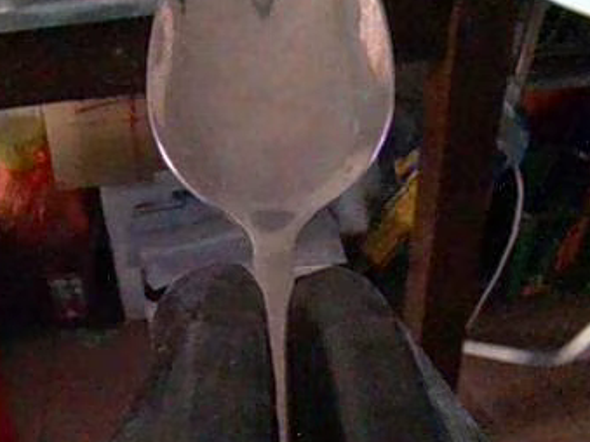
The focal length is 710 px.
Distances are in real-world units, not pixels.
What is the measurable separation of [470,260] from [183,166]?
0.761 m

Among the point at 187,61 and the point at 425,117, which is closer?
the point at 187,61

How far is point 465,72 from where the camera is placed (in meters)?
0.719

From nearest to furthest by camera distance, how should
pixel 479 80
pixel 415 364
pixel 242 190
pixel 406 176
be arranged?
1. pixel 415 364
2. pixel 242 190
3. pixel 479 80
4. pixel 406 176

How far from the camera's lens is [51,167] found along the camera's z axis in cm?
115.5

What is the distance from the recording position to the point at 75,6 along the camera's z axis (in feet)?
1.919

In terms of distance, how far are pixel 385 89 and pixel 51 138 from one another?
3.554 feet

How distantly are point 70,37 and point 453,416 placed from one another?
0.610 metres

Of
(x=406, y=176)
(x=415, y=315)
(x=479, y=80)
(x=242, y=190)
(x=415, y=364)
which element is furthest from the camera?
(x=406, y=176)

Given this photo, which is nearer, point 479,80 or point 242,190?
point 242,190

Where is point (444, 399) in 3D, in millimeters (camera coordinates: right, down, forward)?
(15, 18, 71)

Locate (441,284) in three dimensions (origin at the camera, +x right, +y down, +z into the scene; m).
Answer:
(0.168, 0.075, 0.859)

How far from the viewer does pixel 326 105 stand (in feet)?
0.396

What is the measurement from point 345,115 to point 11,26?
54.4 centimetres

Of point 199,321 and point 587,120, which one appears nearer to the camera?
point 199,321

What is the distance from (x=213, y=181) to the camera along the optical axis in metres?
0.122

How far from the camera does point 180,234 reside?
3.597 feet

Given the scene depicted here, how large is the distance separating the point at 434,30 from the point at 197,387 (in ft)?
2.195

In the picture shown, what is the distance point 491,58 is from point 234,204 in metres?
0.645

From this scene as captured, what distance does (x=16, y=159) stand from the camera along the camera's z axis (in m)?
1.170

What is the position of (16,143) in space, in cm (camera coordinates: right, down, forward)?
(-47.2, -13.3, 115.4)

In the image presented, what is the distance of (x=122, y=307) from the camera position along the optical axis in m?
1.323

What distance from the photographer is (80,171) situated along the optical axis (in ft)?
3.792
